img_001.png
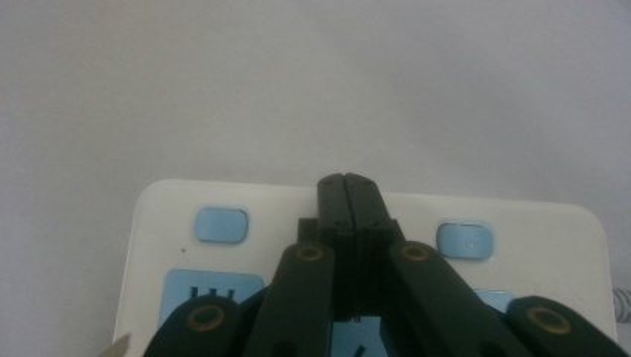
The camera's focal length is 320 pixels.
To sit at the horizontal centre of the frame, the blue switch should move left.
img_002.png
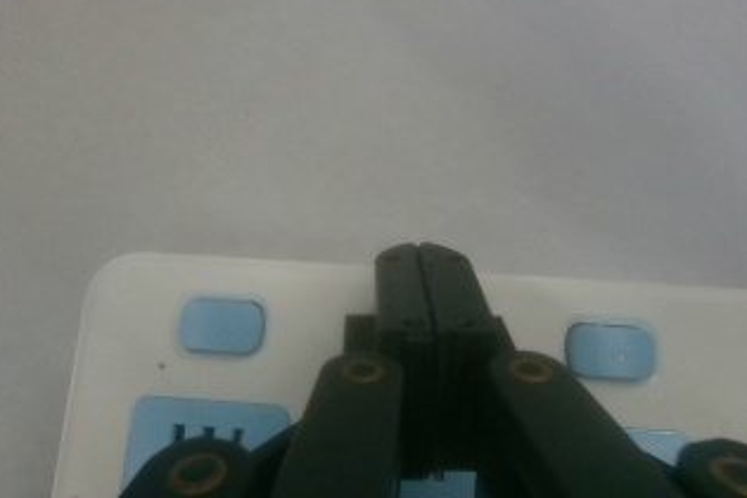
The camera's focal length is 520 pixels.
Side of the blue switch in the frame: right.
